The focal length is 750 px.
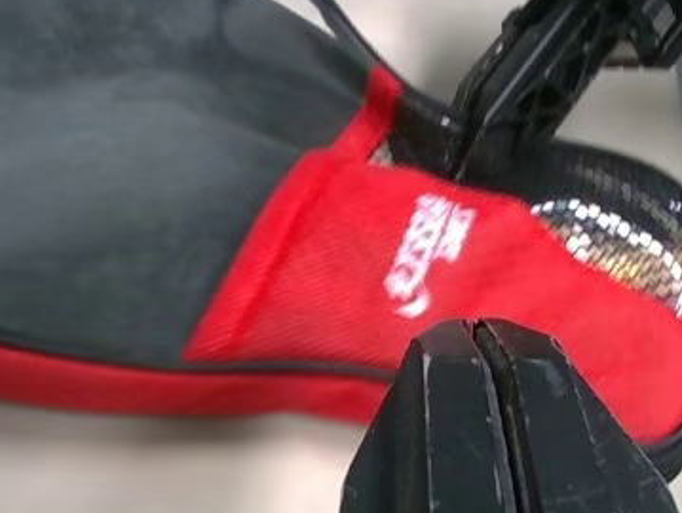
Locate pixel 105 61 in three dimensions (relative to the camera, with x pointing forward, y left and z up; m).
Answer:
(0.224, 0.067, 0.056)

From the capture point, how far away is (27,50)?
21.8 cm

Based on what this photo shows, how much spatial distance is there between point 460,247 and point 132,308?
0.269 feet

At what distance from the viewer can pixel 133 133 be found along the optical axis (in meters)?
0.212

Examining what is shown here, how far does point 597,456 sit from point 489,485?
0.036ft

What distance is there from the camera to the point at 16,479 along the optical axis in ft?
0.545

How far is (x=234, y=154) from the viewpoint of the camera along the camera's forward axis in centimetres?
21.4

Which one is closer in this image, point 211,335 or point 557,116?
point 211,335

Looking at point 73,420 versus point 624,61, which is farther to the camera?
point 624,61

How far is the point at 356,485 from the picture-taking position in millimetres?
69

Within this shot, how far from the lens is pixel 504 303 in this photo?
0.189m

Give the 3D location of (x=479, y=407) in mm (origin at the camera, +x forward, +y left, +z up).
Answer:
(70, -13, -14)

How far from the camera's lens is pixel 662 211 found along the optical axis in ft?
0.746

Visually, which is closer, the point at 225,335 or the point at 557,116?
the point at 225,335

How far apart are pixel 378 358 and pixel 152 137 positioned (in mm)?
91

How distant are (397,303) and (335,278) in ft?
0.054

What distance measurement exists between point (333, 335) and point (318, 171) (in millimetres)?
48

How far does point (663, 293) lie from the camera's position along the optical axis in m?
0.213

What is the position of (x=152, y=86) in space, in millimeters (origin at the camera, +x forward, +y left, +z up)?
(224, 54, 49)

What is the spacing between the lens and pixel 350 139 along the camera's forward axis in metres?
0.230

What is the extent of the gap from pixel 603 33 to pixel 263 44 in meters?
0.104
